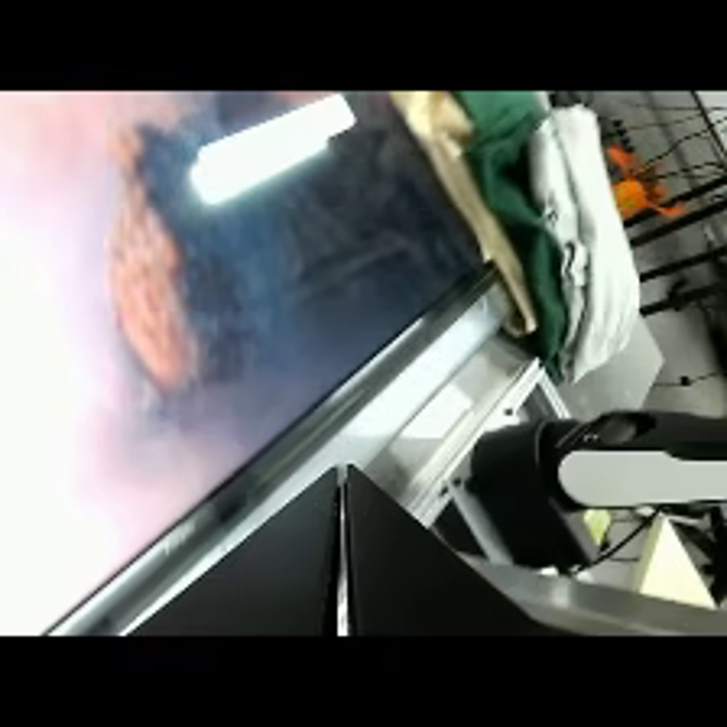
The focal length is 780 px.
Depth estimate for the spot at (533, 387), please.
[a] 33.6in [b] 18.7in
a
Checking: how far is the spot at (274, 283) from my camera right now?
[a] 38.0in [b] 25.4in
b
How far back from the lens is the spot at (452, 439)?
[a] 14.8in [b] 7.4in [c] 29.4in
c
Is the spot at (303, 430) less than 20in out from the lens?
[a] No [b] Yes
a
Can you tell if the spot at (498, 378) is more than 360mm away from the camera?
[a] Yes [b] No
a
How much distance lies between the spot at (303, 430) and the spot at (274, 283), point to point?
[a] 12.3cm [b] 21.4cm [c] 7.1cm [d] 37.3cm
a
